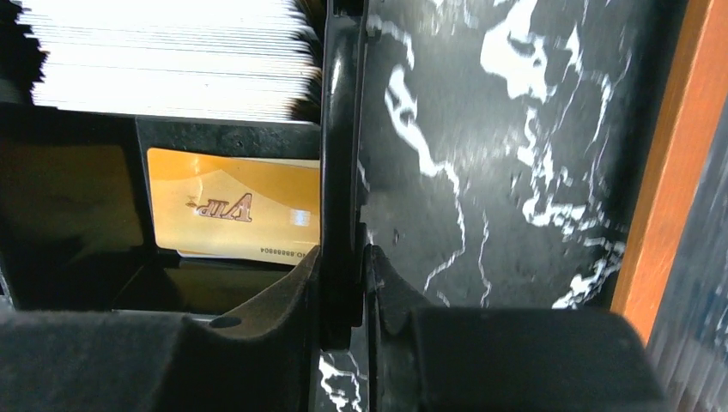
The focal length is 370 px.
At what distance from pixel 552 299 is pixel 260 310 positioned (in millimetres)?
187

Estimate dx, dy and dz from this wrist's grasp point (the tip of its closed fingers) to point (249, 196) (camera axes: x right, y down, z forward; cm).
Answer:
(-4.9, -2.4, 3.6)

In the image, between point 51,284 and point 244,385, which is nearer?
point 244,385

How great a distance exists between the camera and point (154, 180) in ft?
0.608

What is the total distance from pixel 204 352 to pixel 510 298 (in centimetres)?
20.1

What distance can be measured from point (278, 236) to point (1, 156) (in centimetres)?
10.8

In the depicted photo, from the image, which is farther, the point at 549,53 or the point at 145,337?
the point at 549,53

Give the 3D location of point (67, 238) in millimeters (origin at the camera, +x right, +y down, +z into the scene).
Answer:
(-122, 12, 151)

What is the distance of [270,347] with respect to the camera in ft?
0.201

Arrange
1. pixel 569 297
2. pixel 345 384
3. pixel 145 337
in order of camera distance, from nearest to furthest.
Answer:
1. pixel 145 337
2. pixel 569 297
3. pixel 345 384

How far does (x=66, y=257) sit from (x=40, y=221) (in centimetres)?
1.9

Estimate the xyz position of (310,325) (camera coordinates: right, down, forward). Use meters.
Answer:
(-0.015, 0.032, 0.102)

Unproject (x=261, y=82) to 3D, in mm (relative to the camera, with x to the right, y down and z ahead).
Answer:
(-33, -41, 120)

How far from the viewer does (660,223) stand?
0.163 metres

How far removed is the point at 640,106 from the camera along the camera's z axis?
0.548 feet

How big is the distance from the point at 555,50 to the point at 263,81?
0.125 m

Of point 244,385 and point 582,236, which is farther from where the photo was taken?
point 582,236

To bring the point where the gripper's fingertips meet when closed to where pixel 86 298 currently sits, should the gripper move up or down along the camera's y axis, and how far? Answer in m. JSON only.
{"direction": "down", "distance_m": 0.021}

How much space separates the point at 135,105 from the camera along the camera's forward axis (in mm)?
124

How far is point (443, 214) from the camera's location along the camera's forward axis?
0.633 ft

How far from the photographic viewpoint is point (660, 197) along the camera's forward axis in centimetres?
15.7

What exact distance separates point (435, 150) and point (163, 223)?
0.474ft

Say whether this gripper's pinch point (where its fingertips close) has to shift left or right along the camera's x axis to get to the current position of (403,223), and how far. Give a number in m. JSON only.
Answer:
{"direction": "right", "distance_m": 0.028}

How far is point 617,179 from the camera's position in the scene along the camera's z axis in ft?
0.595

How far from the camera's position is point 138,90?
12.2 cm

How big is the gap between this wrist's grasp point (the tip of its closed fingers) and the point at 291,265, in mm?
59

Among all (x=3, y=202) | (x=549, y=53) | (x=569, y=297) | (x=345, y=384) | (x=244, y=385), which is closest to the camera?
(x=244, y=385)
